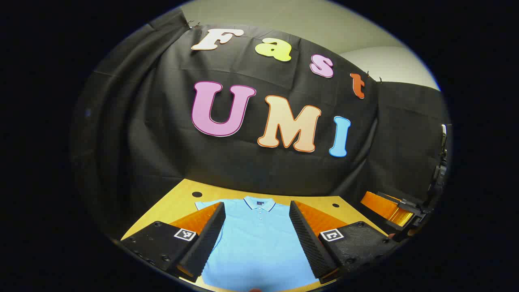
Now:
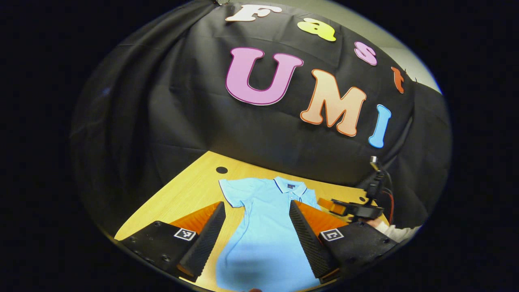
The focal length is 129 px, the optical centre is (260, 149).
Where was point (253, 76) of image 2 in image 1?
[214, 110]
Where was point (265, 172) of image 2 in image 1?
[236, 194]
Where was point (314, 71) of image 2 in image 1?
[267, 98]
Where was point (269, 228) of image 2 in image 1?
[241, 240]
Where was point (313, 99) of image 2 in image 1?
[268, 125]
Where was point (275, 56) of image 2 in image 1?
[232, 88]
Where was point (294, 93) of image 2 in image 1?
[251, 122]
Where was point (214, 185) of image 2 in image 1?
[191, 206]
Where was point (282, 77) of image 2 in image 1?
[237, 109]
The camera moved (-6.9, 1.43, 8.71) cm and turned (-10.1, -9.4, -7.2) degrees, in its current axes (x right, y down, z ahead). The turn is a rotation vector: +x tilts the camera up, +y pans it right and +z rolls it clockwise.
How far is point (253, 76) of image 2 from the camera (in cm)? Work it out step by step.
Same point in image 1: (214, 110)
Lens distortion: too large to triangulate
Estimated depth ≈ 49.3 cm
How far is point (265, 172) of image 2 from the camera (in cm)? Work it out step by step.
Same point in image 1: (236, 194)
Lens distortion: too large to triangulate
Estimated depth ≈ 61.0 cm
